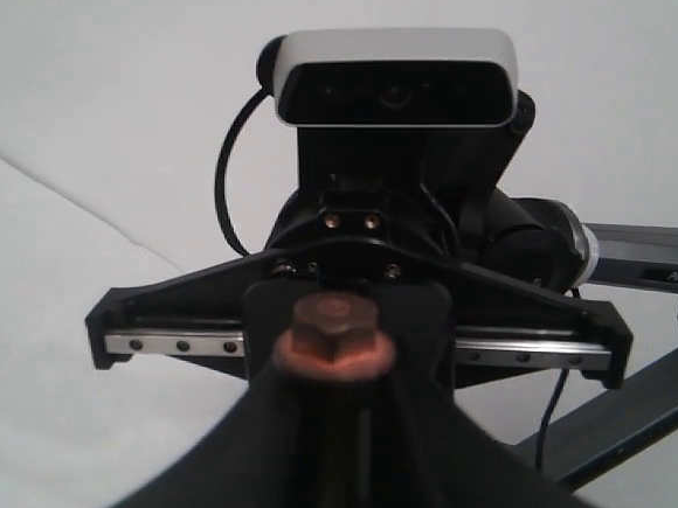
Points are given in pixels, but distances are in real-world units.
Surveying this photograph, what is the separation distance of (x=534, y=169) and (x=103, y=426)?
519mm

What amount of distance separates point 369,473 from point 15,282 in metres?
0.545

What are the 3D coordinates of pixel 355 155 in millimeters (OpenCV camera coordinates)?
(5, -29, 171)

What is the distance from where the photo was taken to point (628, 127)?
0.642 metres

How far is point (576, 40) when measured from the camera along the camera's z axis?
0.610 meters

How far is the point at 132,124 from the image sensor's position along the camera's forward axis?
2.141 ft

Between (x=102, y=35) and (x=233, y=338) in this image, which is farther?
(x=102, y=35)

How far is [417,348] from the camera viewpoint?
0.135m

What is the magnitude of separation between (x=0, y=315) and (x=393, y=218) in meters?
0.462

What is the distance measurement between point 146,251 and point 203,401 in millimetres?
233

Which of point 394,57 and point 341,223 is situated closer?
point 394,57

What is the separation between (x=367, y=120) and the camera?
15.4 centimetres

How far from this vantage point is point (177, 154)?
0.666 metres

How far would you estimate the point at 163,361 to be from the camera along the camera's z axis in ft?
1.908

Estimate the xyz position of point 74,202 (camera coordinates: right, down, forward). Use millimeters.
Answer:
(-320, -63, 699)

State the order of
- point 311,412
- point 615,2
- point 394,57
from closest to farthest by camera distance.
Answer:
1. point 311,412
2. point 394,57
3. point 615,2

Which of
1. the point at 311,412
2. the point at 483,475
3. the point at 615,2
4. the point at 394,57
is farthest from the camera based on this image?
the point at 615,2

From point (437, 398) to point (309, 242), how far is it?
78 mm

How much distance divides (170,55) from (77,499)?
0.437 metres

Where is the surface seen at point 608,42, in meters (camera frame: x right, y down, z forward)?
(0.287, -0.226, 0.610)

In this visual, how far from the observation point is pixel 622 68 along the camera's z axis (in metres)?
0.619

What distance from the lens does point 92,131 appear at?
0.657 m
